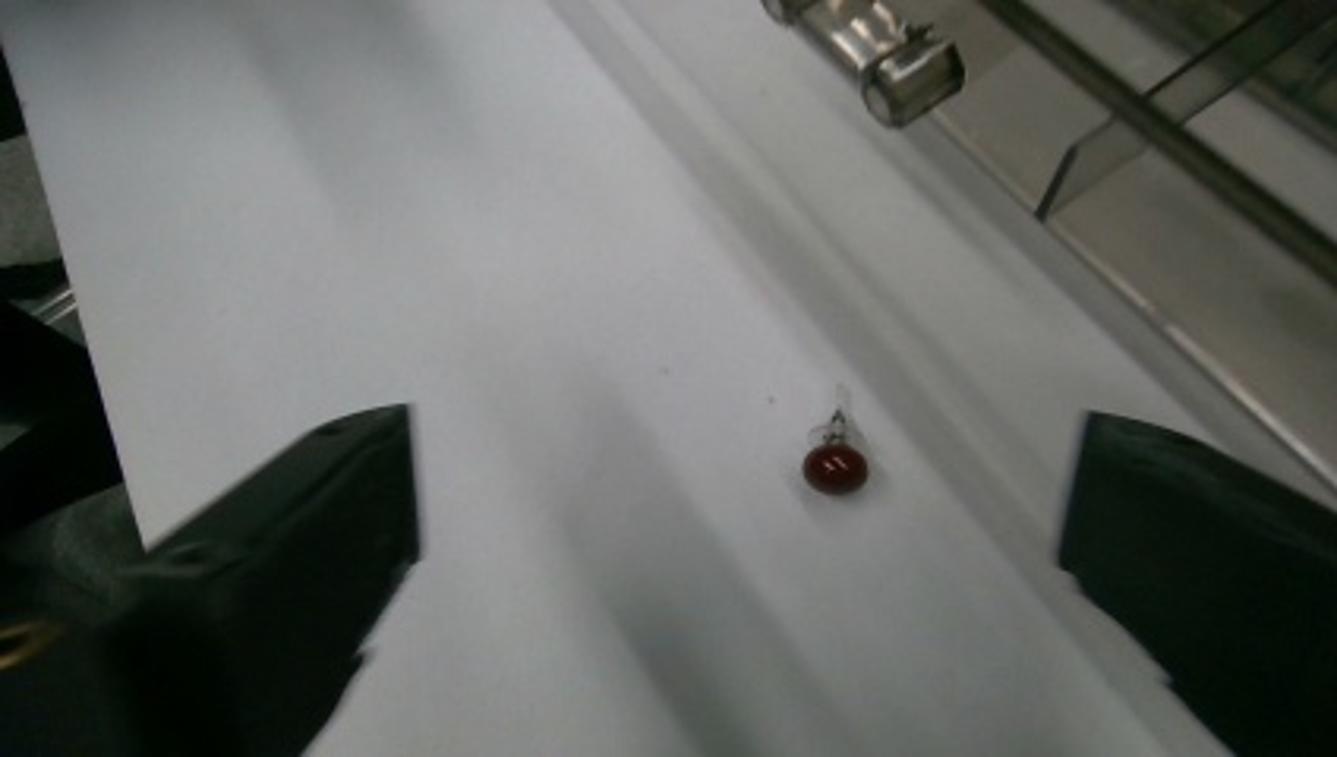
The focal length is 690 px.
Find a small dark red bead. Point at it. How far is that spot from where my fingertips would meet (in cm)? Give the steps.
Where the fingertips would meet: at (721, 418), depth ≈ 11.2 cm
Small dark red bead: at (834, 465), depth ≈ 11.9 cm
Forward = object depth - fingertip depth = 11.9 - 11.2 = 0.7 cm
Right of the fingertips ≈ 2.0 cm
Down from the fingertips ≈ 0.9 cm
Straight-line distance = √(forward² + right² + down²) = √(0.7² + 2.0² + 0.9²) = 2.3 cm
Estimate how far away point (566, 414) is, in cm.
14.2
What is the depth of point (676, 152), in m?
0.157
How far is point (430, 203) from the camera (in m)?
0.168
